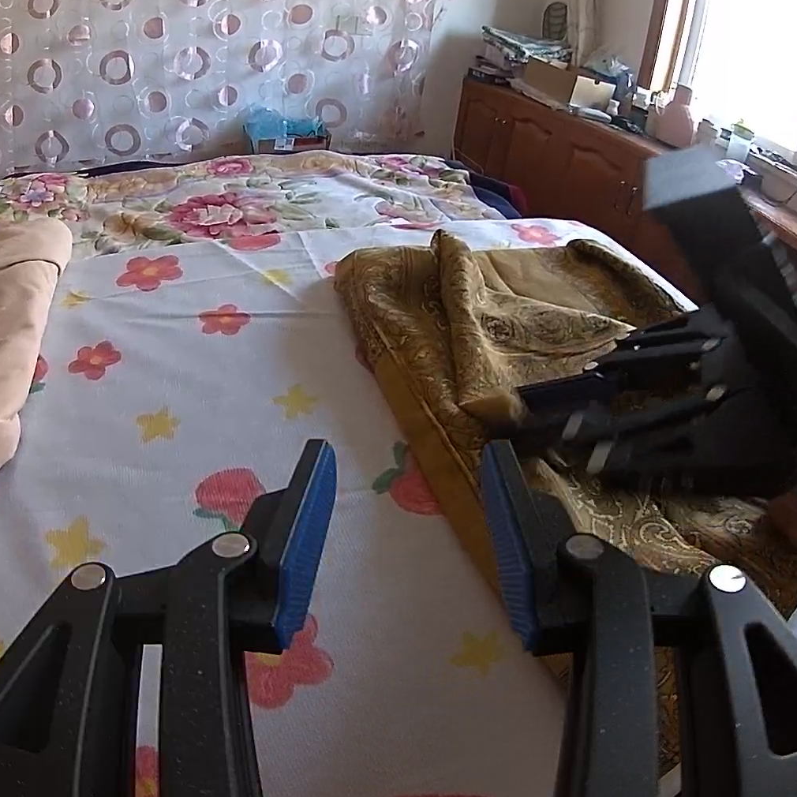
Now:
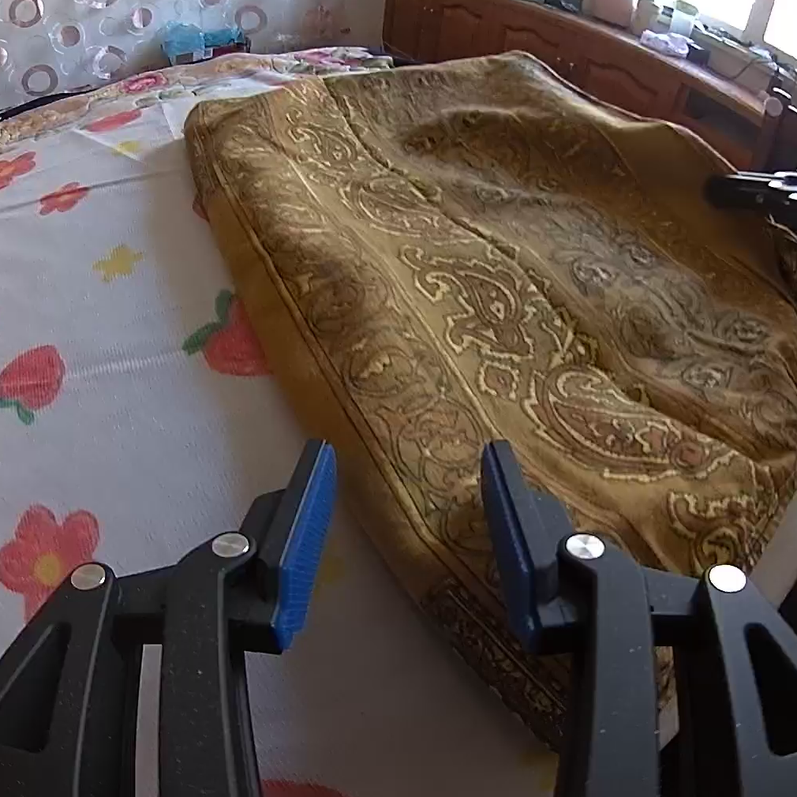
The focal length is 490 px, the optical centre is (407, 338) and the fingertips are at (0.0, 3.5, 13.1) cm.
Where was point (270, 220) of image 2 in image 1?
[438, 394]
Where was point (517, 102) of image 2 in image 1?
[617, 288]
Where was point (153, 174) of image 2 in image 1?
[310, 314]
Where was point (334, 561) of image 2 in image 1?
[495, 647]
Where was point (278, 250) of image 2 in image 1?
[450, 424]
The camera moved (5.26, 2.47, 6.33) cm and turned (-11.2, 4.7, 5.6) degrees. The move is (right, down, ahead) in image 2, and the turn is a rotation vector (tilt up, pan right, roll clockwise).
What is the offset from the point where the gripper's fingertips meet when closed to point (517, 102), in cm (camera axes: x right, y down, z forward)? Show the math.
Match in image 1: (617, 288)
Lens distortion: too large to triangulate
Depth by eye ≈ 28.4 cm
Right of the camera ≈ 7.1 cm
Down from the camera ≈ -15.3 cm
From the fingertips = (right, down, depth) - fingertips = (7.1, -15.3, 28.4) - (0.0, 3.5, 13.1) = (7.1, -18.8, 15.3) cm
Between the fingers? no
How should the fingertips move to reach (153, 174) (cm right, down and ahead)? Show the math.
Match in image 1: (310, 314)
Lens distortion: too large to triangulate
Depth by eye ≈ 24.7 cm
Right of the camera ≈ -14.9 cm
Down from the camera ≈ -9.6 cm
From the fingertips = (right, down, depth) - fingertips = (-14.9, -9.6, 24.7) - (0.0, 3.5, 13.1) = (-14.9, -13.1, 11.6) cm
Between the fingers? no
